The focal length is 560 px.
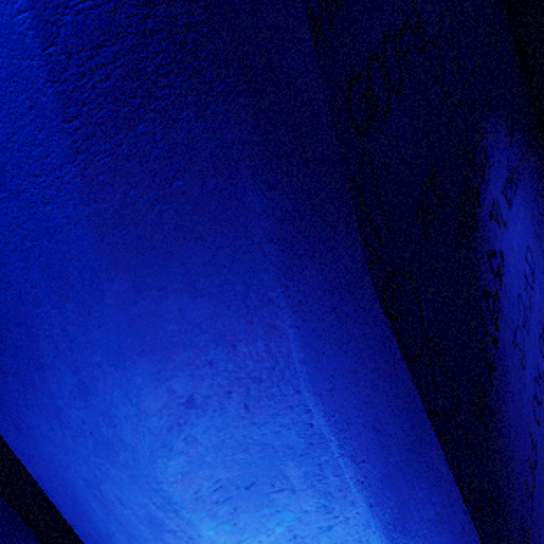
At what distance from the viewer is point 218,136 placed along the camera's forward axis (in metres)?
1.41

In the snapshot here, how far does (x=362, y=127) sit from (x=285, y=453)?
66.9 inches

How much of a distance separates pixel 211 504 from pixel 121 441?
304 millimetres

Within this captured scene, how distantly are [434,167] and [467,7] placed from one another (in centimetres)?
204

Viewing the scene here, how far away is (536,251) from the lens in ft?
19.8

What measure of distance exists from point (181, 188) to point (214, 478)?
32.0 inches

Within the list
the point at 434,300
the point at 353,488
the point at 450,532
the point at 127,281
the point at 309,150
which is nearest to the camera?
the point at 127,281

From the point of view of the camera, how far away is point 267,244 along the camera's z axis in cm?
152

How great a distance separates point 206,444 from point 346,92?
1.79 metres

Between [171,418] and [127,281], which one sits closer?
[127,281]

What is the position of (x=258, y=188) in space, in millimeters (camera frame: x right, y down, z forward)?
(-39, -227, 1478)

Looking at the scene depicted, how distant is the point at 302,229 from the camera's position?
165 centimetres

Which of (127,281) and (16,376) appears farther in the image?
(16,376)

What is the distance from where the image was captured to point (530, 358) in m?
5.38

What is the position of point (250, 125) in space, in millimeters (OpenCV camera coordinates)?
(-60, -391, 1446)

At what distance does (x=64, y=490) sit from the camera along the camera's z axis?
7.15 feet

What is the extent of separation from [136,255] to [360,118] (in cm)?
174

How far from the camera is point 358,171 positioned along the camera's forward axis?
2761 mm

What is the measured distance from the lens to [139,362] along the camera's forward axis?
1.53 metres

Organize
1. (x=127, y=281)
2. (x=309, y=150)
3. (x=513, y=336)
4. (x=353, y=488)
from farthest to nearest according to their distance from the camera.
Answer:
1. (x=513, y=336)
2. (x=353, y=488)
3. (x=309, y=150)
4. (x=127, y=281)

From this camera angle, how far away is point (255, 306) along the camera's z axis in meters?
1.55

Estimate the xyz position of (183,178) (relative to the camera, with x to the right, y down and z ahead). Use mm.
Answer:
(-232, -247, 1418)

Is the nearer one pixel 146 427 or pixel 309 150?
pixel 146 427
